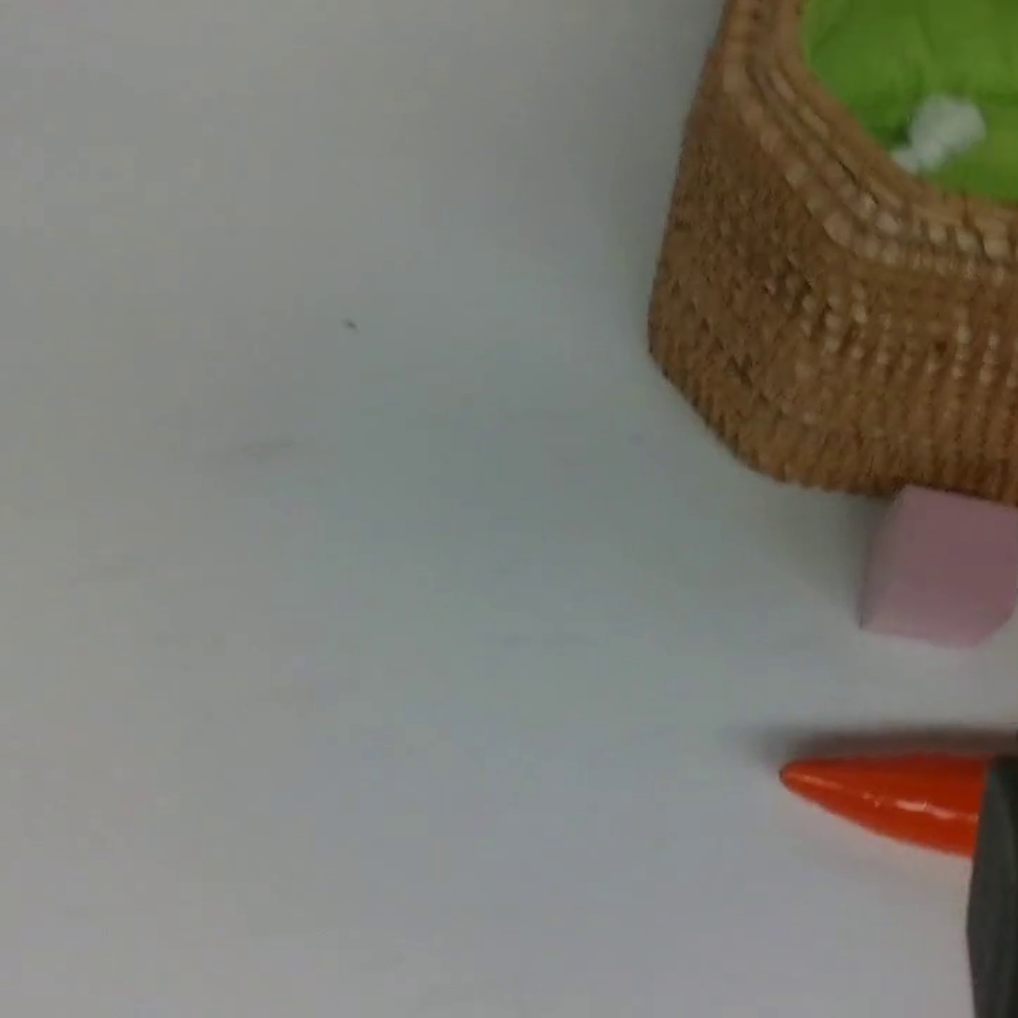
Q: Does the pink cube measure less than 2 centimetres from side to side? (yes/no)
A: No.
